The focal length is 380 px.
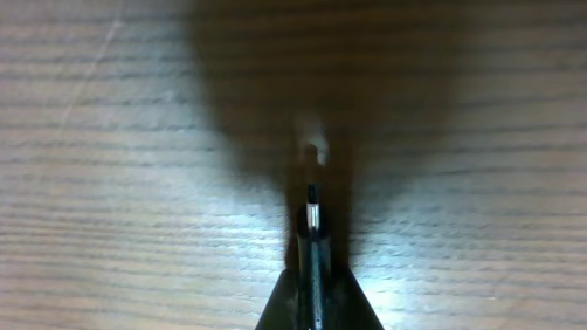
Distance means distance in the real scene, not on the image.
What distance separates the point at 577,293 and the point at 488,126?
5.8 centimetres

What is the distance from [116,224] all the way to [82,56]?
4.2 centimetres

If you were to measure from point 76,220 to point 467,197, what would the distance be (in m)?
0.090

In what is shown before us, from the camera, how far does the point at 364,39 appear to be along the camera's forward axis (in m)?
0.060

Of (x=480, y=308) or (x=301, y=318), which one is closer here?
(x=301, y=318)

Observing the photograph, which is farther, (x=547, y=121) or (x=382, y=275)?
(x=382, y=275)

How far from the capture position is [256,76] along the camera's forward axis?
6.6 cm

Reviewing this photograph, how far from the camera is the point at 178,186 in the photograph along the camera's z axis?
0.272 ft

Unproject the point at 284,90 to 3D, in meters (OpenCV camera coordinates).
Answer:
(-0.001, -0.013, 0.067)

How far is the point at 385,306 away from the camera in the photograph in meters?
0.102

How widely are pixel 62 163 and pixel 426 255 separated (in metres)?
0.084

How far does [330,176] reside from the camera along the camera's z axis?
3.05 inches

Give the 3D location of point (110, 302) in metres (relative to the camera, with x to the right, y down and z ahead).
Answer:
(-0.054, 0.041, 0.114)

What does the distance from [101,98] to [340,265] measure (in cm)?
6.3

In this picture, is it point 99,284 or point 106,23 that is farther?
point 99,284

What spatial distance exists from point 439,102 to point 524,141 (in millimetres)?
19

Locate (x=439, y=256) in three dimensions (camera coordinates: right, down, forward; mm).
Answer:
(34, 22, 89)

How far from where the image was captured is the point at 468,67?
2.40 inches

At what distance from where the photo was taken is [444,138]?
6.9 cm

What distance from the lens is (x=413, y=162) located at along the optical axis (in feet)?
0.240

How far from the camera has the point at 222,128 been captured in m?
0.073
